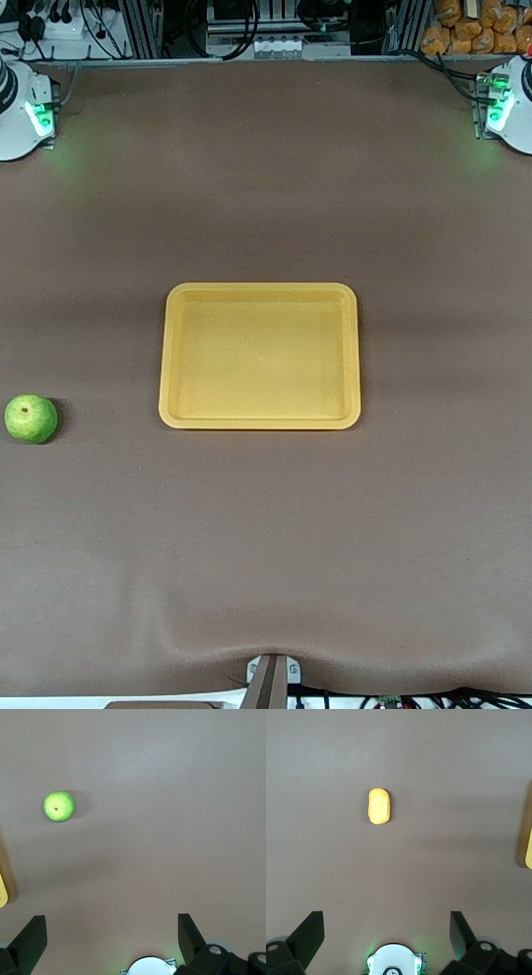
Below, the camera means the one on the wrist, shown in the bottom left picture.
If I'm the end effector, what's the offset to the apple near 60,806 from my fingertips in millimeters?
You'd move 153 mm left, 90 mm up and 406 mm forward.
